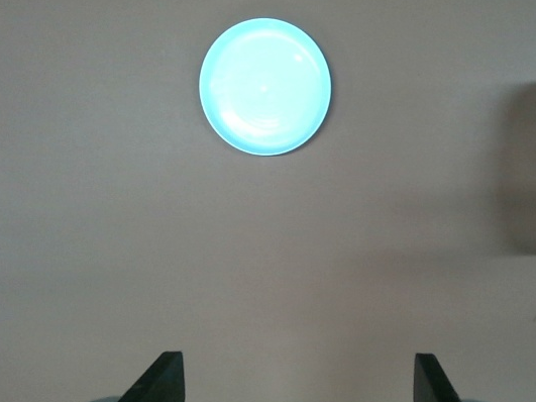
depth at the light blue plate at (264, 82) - 55.6 centimeters.
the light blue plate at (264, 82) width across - 18.6 centimeters.
